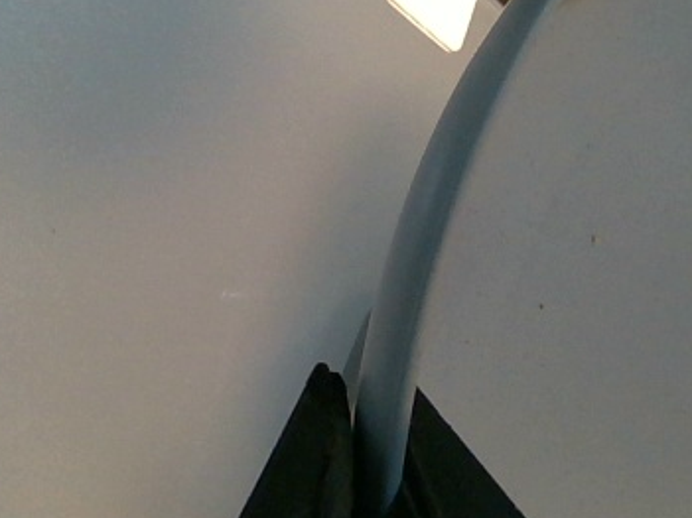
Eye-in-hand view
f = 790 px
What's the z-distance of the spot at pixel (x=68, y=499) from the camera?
0.363 m
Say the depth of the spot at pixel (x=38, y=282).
0.364 m
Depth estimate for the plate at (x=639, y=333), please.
0.145 m
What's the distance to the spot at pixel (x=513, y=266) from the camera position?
0.124 m
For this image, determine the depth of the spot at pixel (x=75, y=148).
0.383 m
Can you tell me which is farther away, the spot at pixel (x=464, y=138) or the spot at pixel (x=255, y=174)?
the spot at pixel (x=255, y=174)
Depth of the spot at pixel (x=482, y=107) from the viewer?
0.086 m
